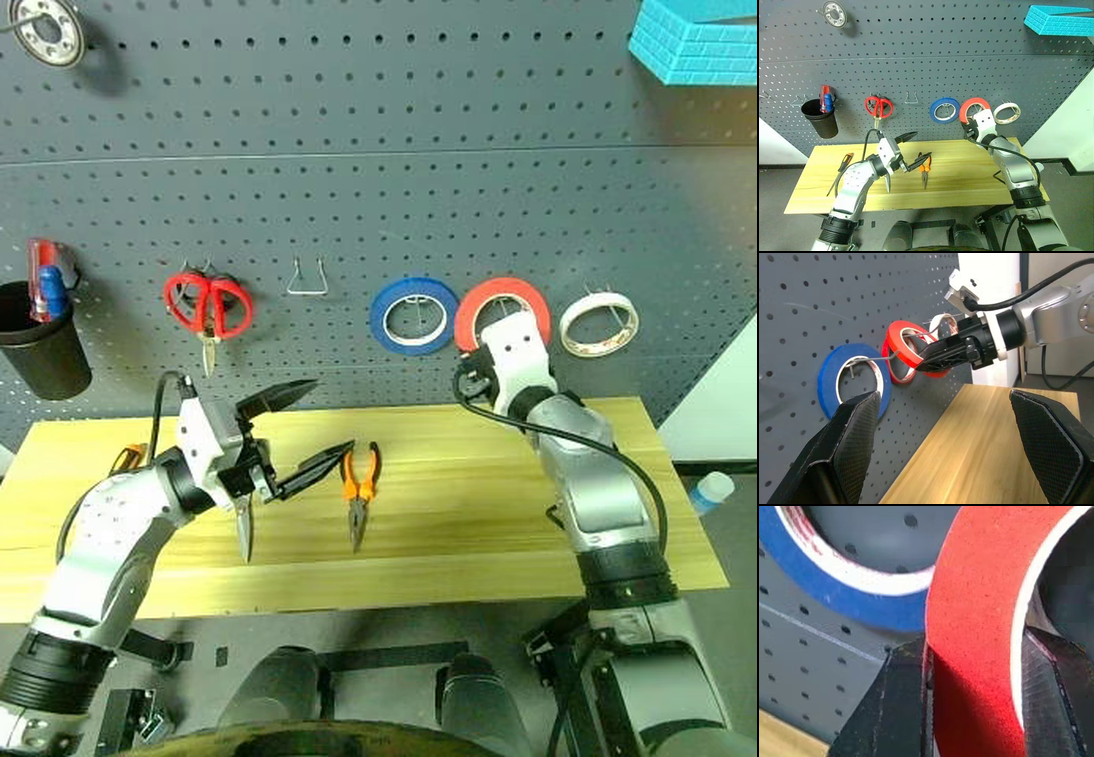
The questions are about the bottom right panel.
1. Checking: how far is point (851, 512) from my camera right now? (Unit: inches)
The depth is 6.7 in.
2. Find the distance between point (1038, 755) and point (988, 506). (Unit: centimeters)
It comes to 5.0 cm.
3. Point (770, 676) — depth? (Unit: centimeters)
I'd say 29.0 cm.
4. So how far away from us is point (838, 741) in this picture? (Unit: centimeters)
Around 7.0 cm.
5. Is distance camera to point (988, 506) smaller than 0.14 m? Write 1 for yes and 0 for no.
1
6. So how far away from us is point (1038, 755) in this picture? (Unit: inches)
Its depth is about 3.1 in.
